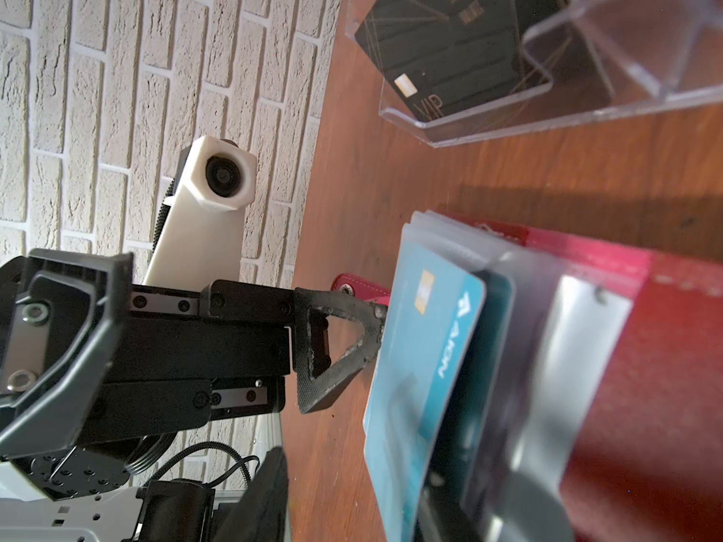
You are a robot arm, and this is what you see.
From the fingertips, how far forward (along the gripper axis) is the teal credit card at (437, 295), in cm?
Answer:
0.9 centimetres or so.
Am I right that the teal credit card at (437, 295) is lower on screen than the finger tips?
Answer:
No.
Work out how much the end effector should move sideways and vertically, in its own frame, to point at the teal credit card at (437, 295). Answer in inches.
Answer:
The gripper should go 1.0 inches right and 1.9 inches up.
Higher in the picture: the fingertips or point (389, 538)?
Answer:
The fingertips are higher in the picture.
